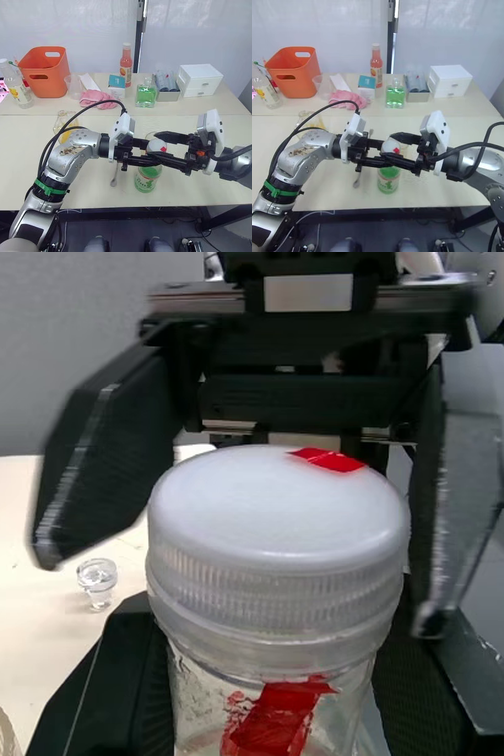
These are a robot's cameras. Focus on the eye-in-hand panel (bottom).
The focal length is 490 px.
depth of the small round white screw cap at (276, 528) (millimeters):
59
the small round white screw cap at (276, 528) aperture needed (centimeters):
3.3
